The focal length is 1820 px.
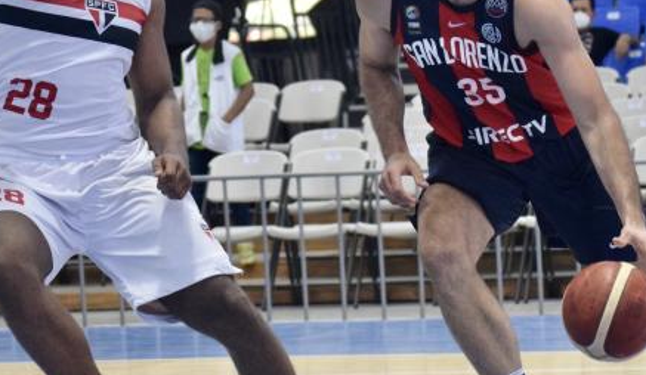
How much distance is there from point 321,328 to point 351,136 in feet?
9.17

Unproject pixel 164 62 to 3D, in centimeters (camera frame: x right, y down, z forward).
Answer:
(-47, -37, 539)

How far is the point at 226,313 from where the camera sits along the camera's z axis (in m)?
5.10

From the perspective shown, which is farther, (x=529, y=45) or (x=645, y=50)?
(x=645, y=50)

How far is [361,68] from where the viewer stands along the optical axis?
5.71 m

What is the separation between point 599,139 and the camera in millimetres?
4928

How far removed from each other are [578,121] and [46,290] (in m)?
1.53

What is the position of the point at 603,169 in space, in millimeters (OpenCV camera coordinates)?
(760, -50, 4905)

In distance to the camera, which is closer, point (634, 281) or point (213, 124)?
point (634, 281)

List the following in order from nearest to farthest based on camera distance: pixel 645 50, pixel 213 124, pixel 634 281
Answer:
pixel 634 281 < pixel 213 124 < pixel 645 50

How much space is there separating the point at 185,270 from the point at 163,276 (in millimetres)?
64

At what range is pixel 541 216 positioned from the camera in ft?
17.7

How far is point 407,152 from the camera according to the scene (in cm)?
554

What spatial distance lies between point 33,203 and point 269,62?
45.2ft

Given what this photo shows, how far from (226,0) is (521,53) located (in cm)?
1312

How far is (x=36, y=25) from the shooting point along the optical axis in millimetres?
5088

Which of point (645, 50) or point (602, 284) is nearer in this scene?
point (602, 284)

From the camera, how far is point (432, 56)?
5.27 m

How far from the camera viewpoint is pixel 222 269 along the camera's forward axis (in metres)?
5.13

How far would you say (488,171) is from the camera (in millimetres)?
5320

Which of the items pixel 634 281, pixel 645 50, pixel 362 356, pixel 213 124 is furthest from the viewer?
pixel 645 50

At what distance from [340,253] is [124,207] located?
261 inches

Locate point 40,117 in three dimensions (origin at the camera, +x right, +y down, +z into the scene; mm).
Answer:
(-791, -197, 5110)
